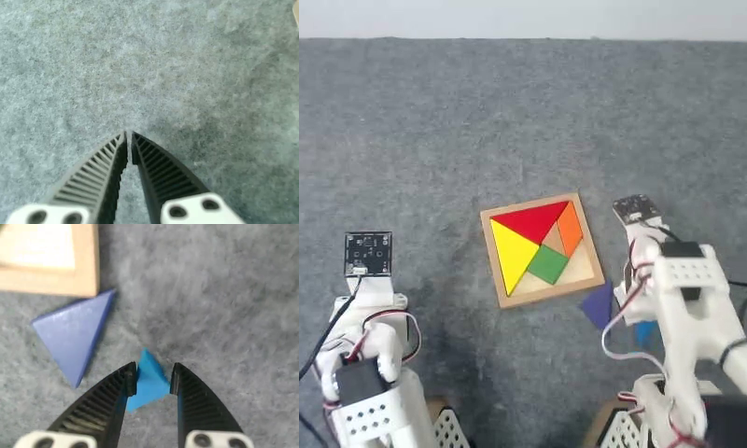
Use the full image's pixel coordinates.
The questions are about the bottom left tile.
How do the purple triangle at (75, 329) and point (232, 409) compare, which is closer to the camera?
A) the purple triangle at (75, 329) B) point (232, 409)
A

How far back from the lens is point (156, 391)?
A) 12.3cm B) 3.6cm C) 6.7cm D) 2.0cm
A

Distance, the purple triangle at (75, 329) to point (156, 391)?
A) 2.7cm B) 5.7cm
B

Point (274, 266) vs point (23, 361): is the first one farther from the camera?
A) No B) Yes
A

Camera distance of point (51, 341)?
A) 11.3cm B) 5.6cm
A

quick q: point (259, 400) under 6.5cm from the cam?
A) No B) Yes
A

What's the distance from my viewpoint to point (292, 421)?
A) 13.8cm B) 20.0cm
A

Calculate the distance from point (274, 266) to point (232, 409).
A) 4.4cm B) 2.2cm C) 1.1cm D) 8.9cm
D

